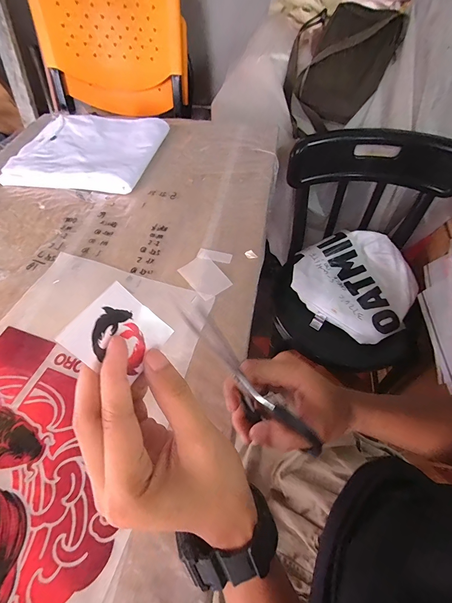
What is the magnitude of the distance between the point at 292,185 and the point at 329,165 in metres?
0.093

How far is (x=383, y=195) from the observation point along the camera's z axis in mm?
770

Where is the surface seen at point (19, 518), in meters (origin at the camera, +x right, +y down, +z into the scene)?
(-0.186, 0.196, 0.267)

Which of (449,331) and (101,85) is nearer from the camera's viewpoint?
(449,331)

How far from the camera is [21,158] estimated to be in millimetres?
558

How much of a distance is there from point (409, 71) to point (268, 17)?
58.6cm

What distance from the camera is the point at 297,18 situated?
2.666ft

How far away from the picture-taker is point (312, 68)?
28.53 inches

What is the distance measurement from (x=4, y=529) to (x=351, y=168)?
33.57 inches

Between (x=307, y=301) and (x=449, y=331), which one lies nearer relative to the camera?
(x=449, y=331)

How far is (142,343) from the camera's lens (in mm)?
189

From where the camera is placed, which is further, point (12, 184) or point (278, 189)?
point (278, 189)

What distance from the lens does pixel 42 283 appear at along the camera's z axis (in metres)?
0.411

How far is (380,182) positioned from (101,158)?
64.3 centimetres

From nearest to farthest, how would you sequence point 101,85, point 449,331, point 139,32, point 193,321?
point 193,321 < point 449,331 < point 139,32 < point 101,85

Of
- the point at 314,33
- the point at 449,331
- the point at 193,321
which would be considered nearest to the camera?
the point at 193,321

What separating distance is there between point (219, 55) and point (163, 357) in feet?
4.347

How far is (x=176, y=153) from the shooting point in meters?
0.581

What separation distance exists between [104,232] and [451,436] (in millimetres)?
523

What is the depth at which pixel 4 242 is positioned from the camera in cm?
46.1

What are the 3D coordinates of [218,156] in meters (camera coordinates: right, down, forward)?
(-0.014, -0.282, 0.575)

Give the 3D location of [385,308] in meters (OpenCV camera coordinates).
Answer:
(0.406, 0.017, 0.750)

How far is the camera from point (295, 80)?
0.764 metres
